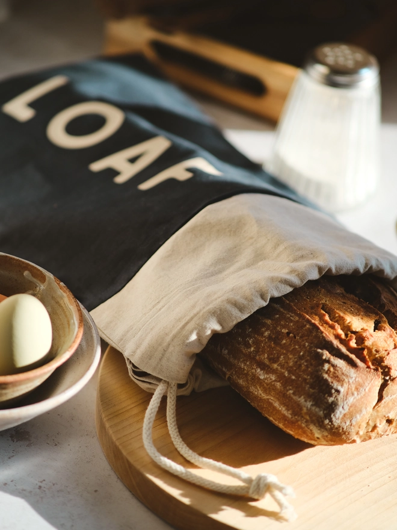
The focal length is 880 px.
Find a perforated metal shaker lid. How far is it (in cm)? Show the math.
Position in the image: (342, 65)
Edges: (305, 61), (378, 71)
Span in the image = √((378 - 305)² + (71 - 61)²) = 74 px
Physical span ≈ 5.5 cm
Depth = focal length · physical span / span in the image = 880 · 5.5 / 74 = 65.4 cm
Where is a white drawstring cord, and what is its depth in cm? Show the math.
Position in the image: (180, 471)
Edges: (145, 415), (294, 518)
Span in the image = √((294 - 145)² + (518 - 415)²) = 181 px
Physical span ≈ 9.7 cm
Depth = focal length · physical span / span in the image = 880 · 9.7 / 181 = 47.2 cm
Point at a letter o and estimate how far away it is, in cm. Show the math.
Position in the image: (85, 139)
Edges: (47, 135), (123, 113)
Span in the image = √((123 - 47)² + (135 - 113)²) = 79 px
Physical span ≈ 5.8 cm
Depth = focal length · physical span / span in the image = 880 · 5.8 / 79 = 64.6 cm
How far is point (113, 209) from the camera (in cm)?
57.3
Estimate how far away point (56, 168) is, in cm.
61.8
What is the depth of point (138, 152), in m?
0.612
